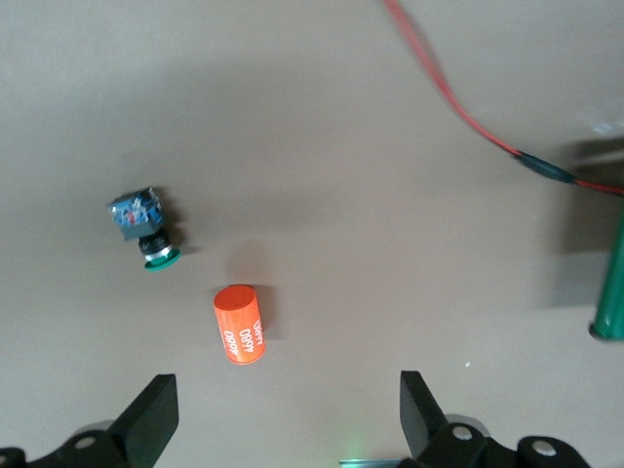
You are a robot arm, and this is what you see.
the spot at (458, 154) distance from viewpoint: 33 cm
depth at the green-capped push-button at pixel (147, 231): 36 cm
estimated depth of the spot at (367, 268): 40 cm
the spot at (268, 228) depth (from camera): 38 cm
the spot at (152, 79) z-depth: 32 cm
